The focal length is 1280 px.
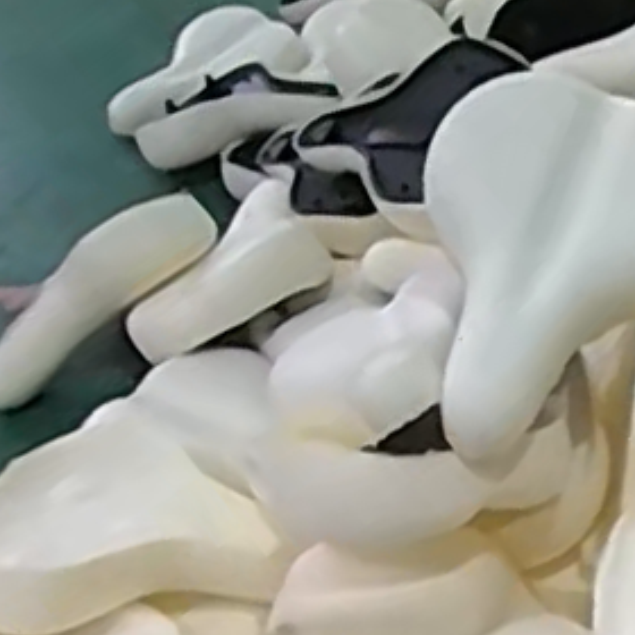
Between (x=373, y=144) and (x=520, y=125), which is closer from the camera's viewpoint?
(x=520, y=125)

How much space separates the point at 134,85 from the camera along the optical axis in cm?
163.4

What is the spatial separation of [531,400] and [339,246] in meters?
0.454

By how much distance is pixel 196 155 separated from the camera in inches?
58.06

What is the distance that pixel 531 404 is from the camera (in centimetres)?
74.3

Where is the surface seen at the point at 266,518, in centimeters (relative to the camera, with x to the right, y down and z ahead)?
(-3.6, 14.5, 93.7)

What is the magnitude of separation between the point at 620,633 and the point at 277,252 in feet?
1.905

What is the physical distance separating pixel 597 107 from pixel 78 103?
0.988 meters

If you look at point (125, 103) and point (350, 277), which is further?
point (125, 103)

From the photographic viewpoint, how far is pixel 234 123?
1471 millimetres

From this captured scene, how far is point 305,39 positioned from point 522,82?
3.008ft

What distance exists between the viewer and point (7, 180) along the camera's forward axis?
1.675 meters

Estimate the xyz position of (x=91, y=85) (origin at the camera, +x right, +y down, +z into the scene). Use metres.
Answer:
(-0.277, -0.290, 1.631)

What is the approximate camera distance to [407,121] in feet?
3.914

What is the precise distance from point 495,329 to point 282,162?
622 millimetres

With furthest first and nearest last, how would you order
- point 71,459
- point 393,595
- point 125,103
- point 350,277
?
1. point 125,103
2. point 350,277
3. point 71,459
4. point 393,595

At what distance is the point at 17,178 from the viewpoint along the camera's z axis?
1.647 metres

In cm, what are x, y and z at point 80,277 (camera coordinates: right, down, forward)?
(-21.2, -3.6, 119.4)

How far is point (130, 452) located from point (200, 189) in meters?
0.530

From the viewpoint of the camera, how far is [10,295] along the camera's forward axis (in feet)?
4.490

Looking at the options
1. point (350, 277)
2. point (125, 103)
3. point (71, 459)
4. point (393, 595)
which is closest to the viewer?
point (393, 595)

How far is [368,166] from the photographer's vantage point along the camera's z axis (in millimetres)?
1152

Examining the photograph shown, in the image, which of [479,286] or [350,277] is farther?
[350,277]
